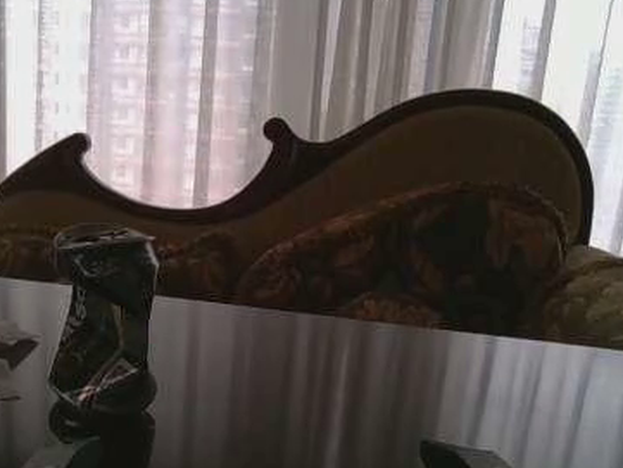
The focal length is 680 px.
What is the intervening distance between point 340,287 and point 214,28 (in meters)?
1.213

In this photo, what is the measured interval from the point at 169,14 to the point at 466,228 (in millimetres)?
1370

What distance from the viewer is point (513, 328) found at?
147.5 cm

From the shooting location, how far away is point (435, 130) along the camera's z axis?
1.736 m

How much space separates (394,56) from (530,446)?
6.751ft

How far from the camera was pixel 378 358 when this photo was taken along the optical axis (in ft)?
1.641

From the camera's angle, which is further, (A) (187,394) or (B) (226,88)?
(B) (226,88)

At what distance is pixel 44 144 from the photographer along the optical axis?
2.390 metres

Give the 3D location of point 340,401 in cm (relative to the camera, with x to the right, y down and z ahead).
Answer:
(1.8, 10.4, 41.7)

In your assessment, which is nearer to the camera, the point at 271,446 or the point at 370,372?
the point at 271,446

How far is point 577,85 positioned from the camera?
231.1 centimetres

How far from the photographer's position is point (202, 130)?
93.54 inches

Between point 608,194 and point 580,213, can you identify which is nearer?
point 580,213

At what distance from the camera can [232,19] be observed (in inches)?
91.35

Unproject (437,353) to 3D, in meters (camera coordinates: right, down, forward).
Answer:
(0.096, 0.092, 0.528)

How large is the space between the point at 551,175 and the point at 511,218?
27.0 cm

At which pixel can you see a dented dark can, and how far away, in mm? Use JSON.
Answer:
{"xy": [104, 318], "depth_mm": 347}

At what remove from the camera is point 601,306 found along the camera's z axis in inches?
49.91
